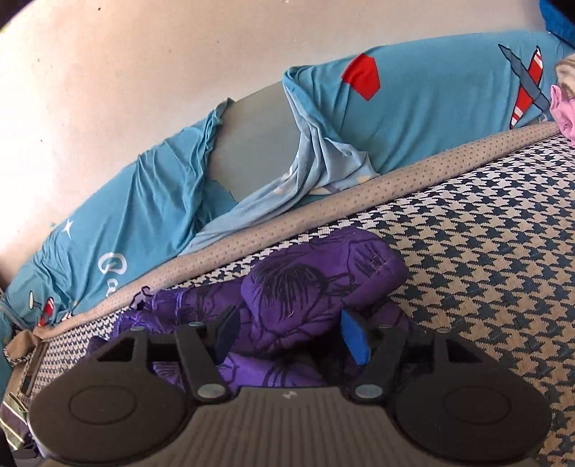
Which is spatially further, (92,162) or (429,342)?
(92,162)

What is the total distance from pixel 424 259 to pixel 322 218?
0.431ft

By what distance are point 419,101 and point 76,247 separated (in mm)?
609

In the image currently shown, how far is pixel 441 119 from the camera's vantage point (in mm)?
285

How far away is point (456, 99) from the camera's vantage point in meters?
0.271

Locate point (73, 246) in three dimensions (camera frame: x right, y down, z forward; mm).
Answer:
(-410, -6, 387)

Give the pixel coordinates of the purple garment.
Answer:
(306, 287)

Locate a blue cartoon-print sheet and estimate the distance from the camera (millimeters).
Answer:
[431, 108], 281 millimeters

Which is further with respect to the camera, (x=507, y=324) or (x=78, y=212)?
(x=78, y=212)

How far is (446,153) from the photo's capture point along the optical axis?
28.8cm

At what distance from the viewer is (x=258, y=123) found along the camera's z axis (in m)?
0.308

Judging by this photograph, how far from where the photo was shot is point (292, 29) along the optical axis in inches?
11.76

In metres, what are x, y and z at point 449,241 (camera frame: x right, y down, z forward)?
(0.151, -0.008, 0.221)

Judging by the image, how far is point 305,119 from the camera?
0.291 m

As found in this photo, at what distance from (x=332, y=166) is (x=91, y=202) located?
0.401m

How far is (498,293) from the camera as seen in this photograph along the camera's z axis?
165 millimetres

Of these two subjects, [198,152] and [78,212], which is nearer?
[198,152]

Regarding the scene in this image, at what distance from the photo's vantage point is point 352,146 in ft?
0.939

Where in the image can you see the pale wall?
[144,72]

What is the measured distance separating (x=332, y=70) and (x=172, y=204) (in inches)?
10.92
